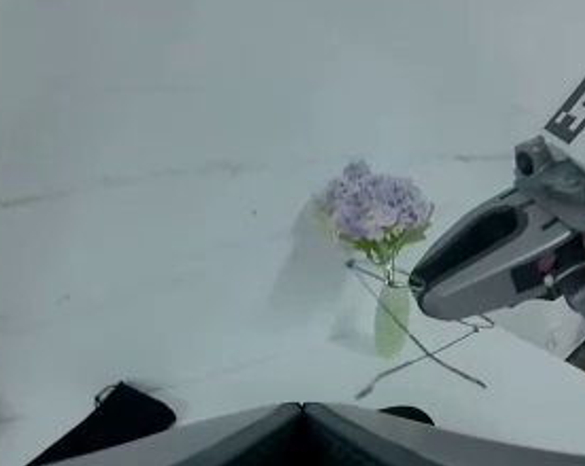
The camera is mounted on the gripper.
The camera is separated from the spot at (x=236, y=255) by 449 mm.
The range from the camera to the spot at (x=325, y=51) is 426 mm.
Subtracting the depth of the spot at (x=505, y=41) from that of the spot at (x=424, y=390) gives -129 mm.
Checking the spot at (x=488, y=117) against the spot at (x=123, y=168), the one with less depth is the spot at (x=123, y=168).
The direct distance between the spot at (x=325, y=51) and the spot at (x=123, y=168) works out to 315 mm.
